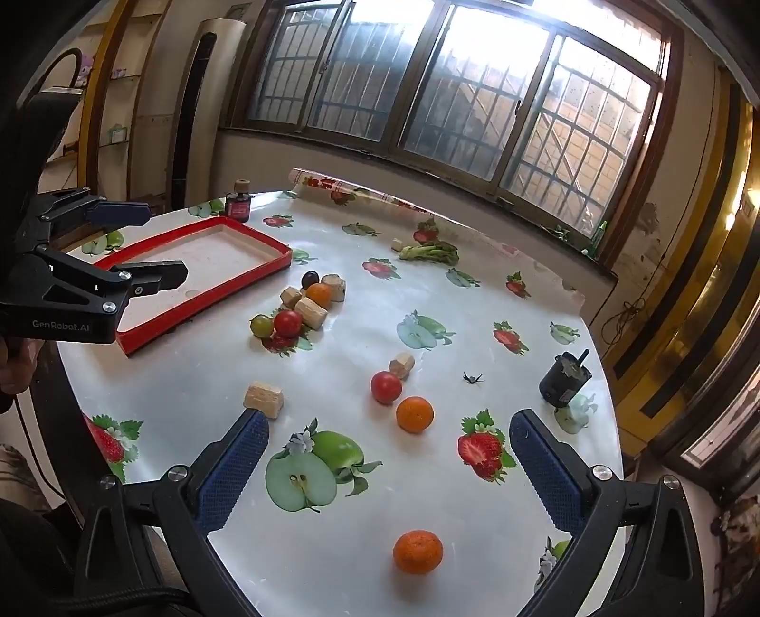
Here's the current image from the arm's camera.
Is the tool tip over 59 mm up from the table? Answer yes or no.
Yes.
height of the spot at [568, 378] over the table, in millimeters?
It's 51 mm up.
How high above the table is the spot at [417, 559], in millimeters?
Its height is 31 mm.
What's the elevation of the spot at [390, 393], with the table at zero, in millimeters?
It's 19 mm up.
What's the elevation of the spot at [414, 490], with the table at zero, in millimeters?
It's 0 mm up.
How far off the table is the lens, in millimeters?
It's 236 mm up.
